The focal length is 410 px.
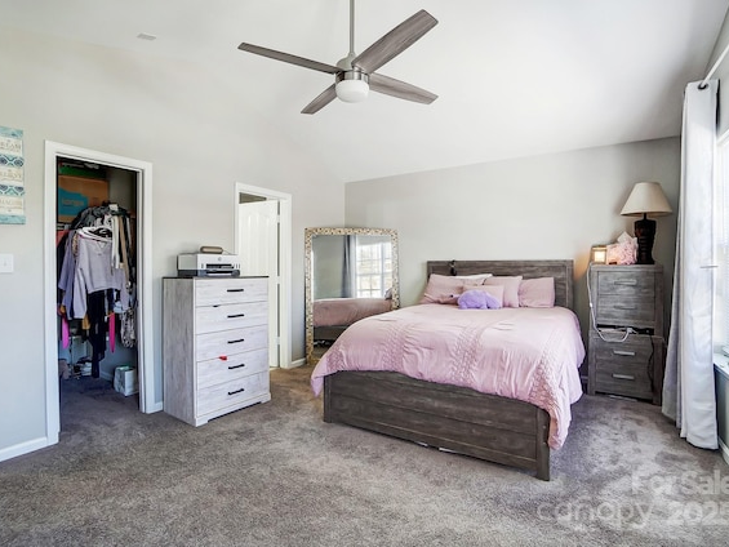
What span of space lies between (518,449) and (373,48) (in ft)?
7.62

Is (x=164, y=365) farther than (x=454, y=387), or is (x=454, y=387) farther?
(x=164, y=365)

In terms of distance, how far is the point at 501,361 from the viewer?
92.6 inches

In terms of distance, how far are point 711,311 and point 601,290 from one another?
105 centimetres

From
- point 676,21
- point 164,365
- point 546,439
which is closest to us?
point 546,439

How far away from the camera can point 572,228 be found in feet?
13.7

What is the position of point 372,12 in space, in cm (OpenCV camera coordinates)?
(5, -174, 273)

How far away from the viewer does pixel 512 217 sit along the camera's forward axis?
176 inches

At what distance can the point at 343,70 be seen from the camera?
2327 mm

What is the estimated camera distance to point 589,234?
13.5 feet

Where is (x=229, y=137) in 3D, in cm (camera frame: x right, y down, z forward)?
(-129, -129, 386)

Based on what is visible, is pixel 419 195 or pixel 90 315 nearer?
pixel 90 315

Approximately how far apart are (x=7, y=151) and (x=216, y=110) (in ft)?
5.54

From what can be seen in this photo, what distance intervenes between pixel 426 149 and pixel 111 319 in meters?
3.59

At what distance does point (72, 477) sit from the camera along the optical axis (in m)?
2.25

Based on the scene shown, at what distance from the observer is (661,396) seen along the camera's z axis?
11.4ft

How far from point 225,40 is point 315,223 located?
7.43 feet

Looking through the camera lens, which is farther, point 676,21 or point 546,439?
point 676,21

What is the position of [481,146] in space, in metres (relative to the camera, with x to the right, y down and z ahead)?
(1.22, -1.33, 4.34)

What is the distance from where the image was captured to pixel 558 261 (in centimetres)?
423

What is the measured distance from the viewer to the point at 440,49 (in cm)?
306

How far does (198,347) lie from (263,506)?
1.39 m

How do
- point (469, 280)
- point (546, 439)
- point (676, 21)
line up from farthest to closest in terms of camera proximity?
point (469, 280), point (676, 21), point (546, 439)
